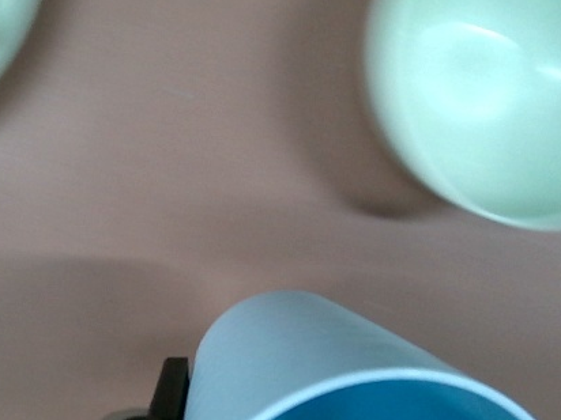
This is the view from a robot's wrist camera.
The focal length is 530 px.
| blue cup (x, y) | (331,382) |
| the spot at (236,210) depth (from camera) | 252 mm |
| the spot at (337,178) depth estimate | 261 mm |
